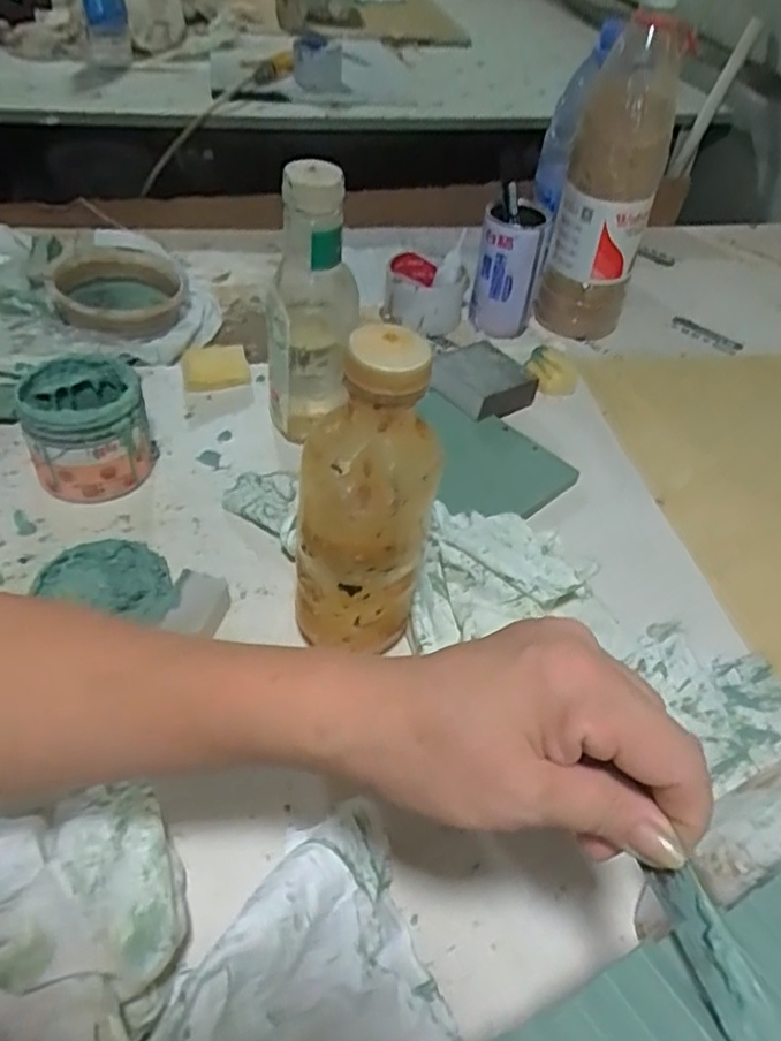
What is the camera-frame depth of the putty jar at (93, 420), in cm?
53.5
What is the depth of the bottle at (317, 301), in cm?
54.1
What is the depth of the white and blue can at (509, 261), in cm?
74.6
